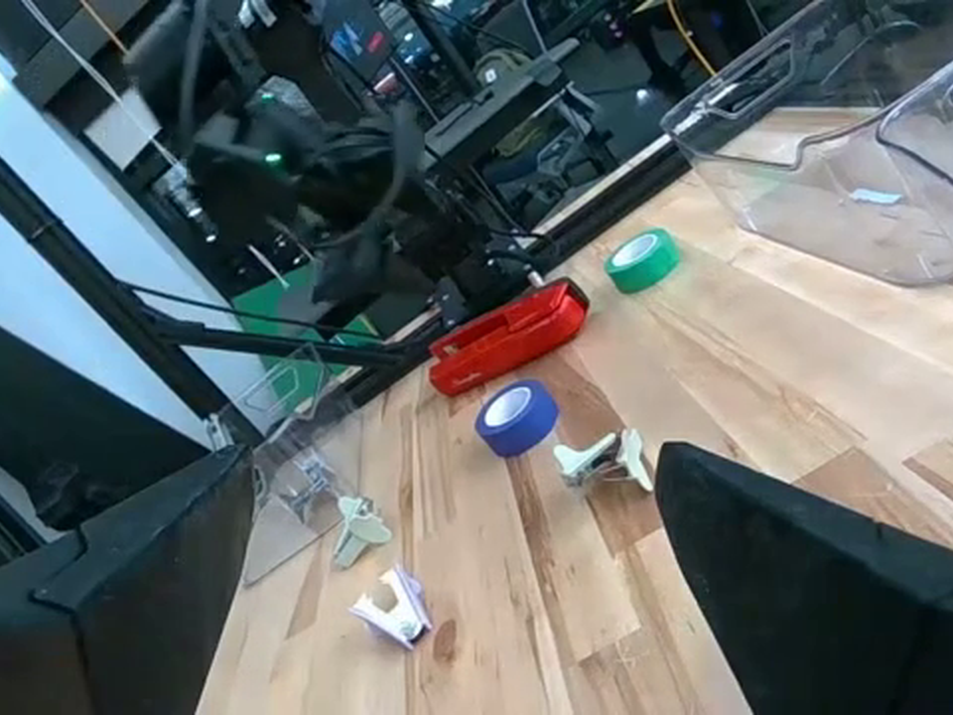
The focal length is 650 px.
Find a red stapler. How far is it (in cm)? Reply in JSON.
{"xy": [533, 326], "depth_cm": 57.9}
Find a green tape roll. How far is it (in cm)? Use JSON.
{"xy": [642, 261], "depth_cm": 54.9}
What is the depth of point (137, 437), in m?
3.25
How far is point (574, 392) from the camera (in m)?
0.50
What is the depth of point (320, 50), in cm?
64.4
